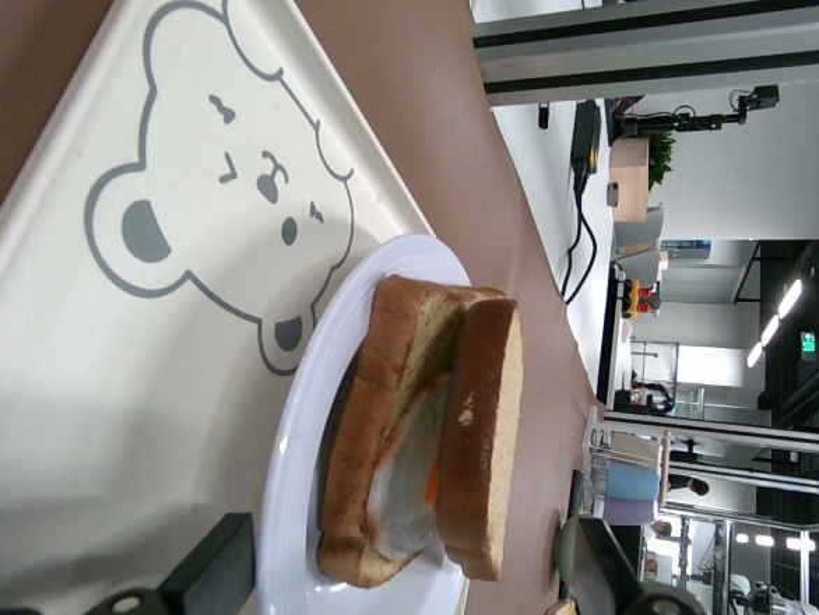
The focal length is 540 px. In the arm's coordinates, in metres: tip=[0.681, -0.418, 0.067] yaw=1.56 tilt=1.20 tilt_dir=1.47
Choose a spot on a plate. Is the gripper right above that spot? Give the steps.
Plate: pixel (301, 461)
Going straight down, the gripper lands at: (237, 509)
Error right in the picture ~ -0.013 m (measured in the arm's xy plane; from this camera angle, the point appears right of the landing spot)
Error up in the picture ~ 0.028 m
Picture right, in the arm's axes = (cos(yaw), sin(yaw)) = (cos(1.56), sin(1.56)) = (0.011, 1.000)
Picture up, in the arm's axes = (-sin(yaw), cos(yaw)) = (-1.000, 0.011)
Move = error right * picture right + error up * picture up = -0.013 * (0.011, 1.000) + 0.028 * (-1.000, 0.011) = (-0.028, -0.013) m
Target = tip + move = (0.681, -0.418) + (-0.028, -0.013) = (0.653, -0.431) m
Length of the move = sqrt((-0.028)**2 + (-0.013)**2) = 0.031 m
Lined up (within 0.02 m)? 0.031 >= 0.02, so no
